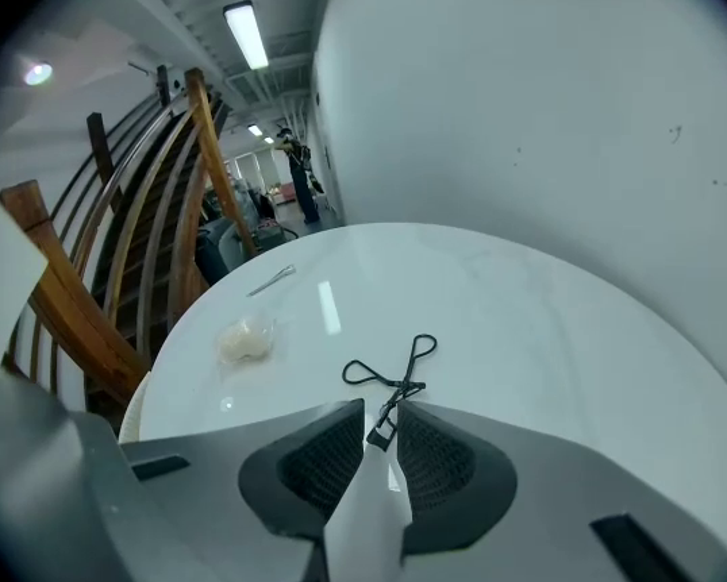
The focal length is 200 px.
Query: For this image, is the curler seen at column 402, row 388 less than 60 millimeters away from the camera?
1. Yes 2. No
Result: 2
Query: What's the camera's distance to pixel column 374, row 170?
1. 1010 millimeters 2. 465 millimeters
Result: 1
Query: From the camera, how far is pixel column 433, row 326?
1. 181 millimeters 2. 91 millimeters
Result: 1
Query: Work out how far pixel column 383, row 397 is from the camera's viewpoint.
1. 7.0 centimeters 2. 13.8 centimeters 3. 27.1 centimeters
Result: 2
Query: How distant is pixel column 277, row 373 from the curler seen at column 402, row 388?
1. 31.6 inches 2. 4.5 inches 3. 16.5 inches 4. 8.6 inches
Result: 2
